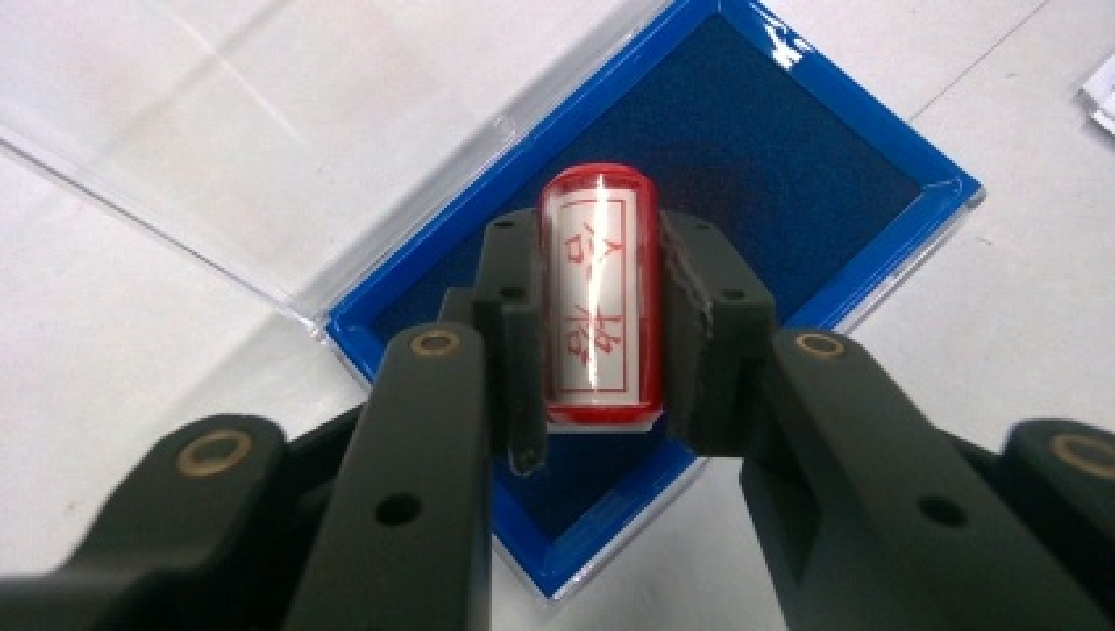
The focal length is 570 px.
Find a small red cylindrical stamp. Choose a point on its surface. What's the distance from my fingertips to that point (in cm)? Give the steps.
Where the fingertips would meet: pixel (582, 291), depth ≈ 10.8 cm
Small red cylindrical stamp: pixel (600, 322), depth ≈ 10.1 cm
Ahead = object depth − fingertip depth = 10.1 − 10.8 = -0.7 cm
Right of the fingertips ≈ 0.3 cm
Down from the fingertips ≈ 0.6 cm
Distance = √(ahead² + right² + down²) = √((-0.7)² + 0.3² + 0.6²) = 1.0 cm
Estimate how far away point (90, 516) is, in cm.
15.0
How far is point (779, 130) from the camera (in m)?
0.135
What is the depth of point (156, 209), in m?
0.164
